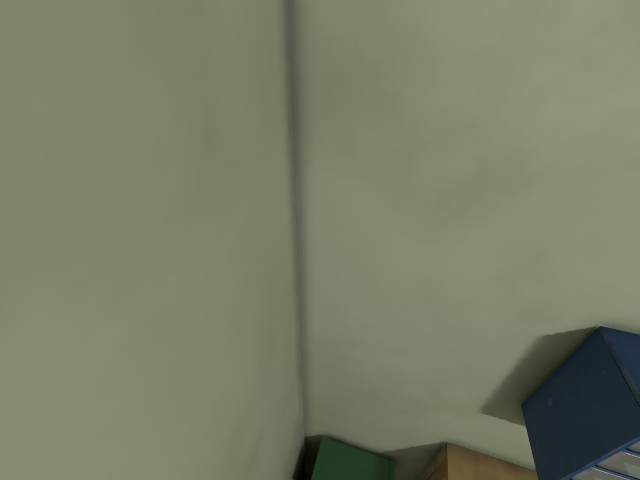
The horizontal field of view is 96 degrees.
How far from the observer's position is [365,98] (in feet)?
1.27

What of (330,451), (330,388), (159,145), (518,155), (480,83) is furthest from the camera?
(330,451)

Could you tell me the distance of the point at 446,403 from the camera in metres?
0.75

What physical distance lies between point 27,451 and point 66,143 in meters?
0.17

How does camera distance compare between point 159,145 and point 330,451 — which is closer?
point 159,145

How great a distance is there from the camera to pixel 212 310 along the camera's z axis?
0.32 m

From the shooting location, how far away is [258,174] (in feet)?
1.20

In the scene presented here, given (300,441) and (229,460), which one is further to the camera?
(300,441)

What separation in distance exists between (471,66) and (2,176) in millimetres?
418

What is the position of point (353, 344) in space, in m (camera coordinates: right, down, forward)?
(0.084, 0.262, 0.723)

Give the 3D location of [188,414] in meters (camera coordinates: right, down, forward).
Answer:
(-0.145, 0.192, 0.317)

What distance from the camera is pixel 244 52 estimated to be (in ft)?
0.94

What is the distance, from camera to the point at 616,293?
443mm

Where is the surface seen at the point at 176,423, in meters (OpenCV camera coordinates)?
(-0.149, 0.190, 0.298)

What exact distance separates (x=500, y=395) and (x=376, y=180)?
60.1 cm

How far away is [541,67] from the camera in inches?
12.53

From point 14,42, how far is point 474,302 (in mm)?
619

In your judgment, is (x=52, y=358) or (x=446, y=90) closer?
(x=52, y=358)

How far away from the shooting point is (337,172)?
464 mm

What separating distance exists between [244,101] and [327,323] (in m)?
0.54

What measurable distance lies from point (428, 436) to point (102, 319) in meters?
1.01

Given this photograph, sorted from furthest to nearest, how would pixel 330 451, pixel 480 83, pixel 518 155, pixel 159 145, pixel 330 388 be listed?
pixel 330 451 → pixel 330 388 → pixel 518 155 → pixel 480 83 → pixel 159 145

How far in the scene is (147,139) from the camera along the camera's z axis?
19.9 cm
